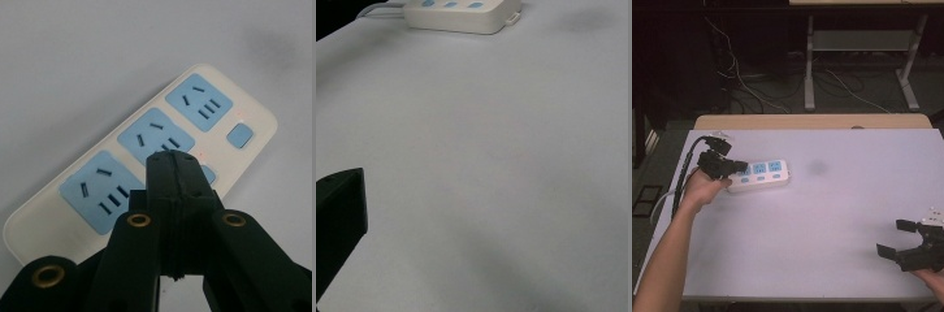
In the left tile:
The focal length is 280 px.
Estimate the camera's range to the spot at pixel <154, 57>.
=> 22.8 centimeters
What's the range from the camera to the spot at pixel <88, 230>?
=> 13.4 centimeters
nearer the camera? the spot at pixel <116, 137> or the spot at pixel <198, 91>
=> the spot at pixel <116, 137>
